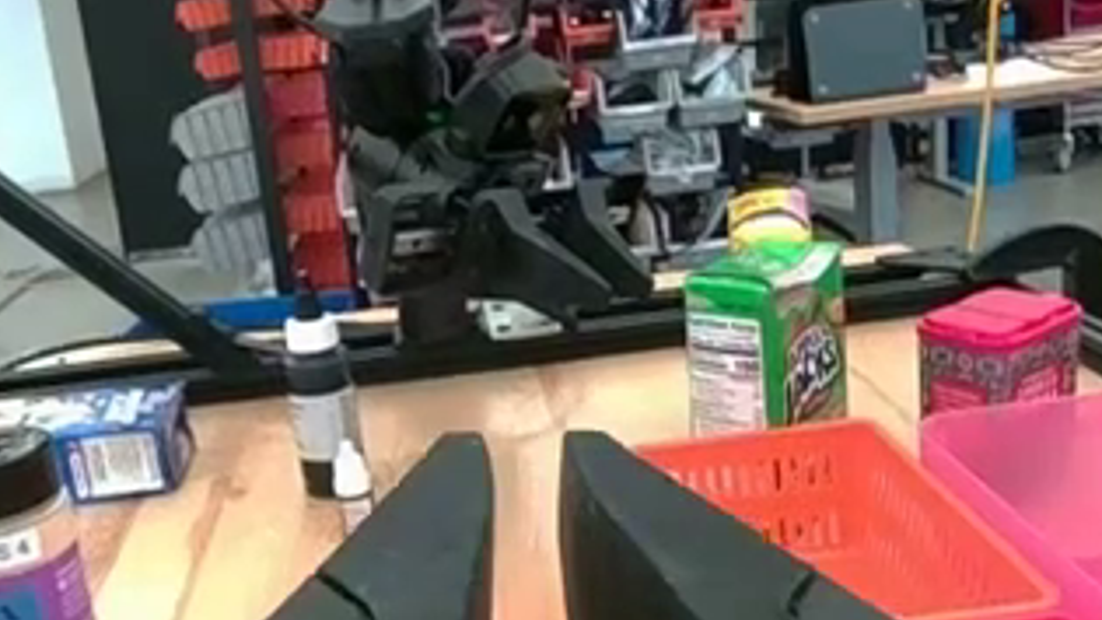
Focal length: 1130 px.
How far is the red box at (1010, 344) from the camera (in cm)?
49.1
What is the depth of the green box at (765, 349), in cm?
49.9
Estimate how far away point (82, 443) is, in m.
0.632
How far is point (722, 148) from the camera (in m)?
2.345
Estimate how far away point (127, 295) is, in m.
0.754
